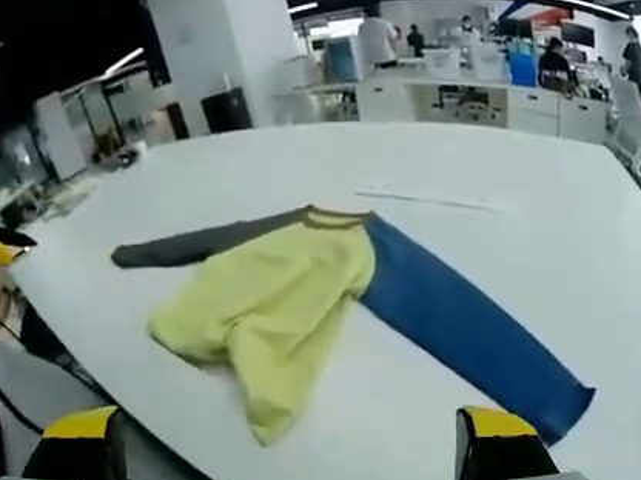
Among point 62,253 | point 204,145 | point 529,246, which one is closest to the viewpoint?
point 529,246

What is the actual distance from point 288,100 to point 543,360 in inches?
133.34

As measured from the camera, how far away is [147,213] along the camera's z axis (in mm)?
847

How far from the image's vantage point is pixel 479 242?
477 mm

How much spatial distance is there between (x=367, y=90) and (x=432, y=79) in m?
0.513

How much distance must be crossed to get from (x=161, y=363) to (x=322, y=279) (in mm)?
255

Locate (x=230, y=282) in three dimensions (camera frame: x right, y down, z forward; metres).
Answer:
(-0.141, 0.066, 0.496)

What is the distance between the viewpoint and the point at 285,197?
0.729 metres

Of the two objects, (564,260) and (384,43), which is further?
(384,43)

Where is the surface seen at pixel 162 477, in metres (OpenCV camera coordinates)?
(-0.155, 0.238, 0.235)

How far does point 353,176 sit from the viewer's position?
768mm

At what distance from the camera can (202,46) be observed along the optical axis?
104.63 inches

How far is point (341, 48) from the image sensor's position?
2.251 m

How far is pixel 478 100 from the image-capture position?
4082mm

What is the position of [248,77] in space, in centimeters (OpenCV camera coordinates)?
(-62.6, -152.5, 272.0)

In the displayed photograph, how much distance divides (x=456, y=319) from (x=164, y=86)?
4058 millimetres

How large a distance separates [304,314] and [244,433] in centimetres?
17.0

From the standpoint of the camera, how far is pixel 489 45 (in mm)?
1845

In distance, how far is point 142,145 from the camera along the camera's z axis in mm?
1636

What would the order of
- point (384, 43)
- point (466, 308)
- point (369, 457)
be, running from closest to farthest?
point (369, 457) < point (466, 308) < point (384, 43)

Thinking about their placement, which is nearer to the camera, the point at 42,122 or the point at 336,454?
the point at 336,454

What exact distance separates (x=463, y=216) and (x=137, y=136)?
6252mm

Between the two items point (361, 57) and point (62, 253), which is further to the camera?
point (361, 57)
